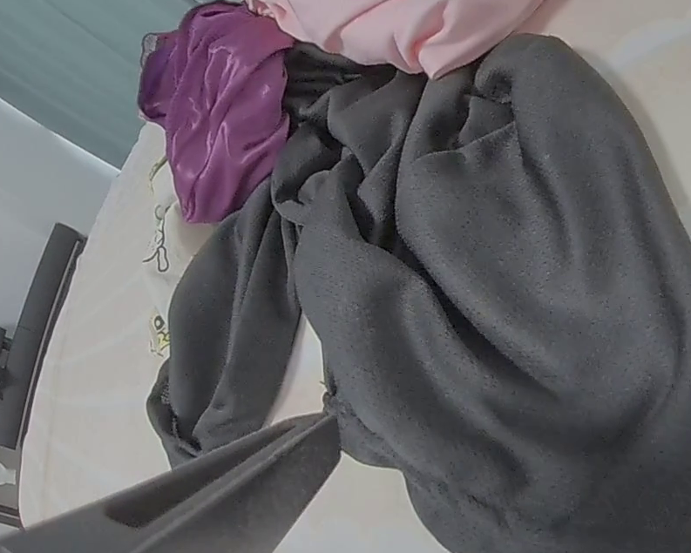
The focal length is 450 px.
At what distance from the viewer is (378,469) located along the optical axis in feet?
0.531

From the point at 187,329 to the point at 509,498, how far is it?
20.3cm

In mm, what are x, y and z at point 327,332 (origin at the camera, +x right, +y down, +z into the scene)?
(-6, 18, 158)

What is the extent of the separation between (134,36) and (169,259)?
2047mm

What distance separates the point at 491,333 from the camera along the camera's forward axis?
0.403 feet

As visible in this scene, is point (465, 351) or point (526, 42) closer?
point (465, 351)

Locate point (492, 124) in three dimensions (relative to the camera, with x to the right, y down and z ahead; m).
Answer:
(0.051, -0.054, 0.152)

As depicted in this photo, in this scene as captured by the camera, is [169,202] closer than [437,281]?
No

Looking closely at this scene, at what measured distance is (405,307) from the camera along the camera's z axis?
142 mm

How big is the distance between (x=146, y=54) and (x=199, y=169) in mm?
148

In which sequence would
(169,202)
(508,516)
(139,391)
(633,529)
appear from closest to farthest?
(633,529) < (508,516) < (169,202) < (139,391)

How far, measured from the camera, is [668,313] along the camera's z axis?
85mm

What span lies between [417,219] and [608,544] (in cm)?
11.0

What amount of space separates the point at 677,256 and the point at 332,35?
0.185 meters

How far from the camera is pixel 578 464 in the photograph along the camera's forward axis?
0.092 metres

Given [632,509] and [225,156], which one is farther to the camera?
[225,156]

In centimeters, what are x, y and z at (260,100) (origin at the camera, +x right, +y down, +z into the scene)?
(-5.0, -9.0, 24.1)

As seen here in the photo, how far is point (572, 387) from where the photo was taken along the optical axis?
10.1cm

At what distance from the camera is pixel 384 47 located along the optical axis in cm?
18.8

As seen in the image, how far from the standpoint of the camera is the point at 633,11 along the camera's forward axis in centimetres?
12.8

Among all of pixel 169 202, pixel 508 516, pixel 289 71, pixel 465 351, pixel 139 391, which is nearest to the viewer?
pixel 508 516

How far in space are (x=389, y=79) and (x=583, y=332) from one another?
0.511ft

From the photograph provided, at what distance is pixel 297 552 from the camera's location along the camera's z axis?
0.186 metres
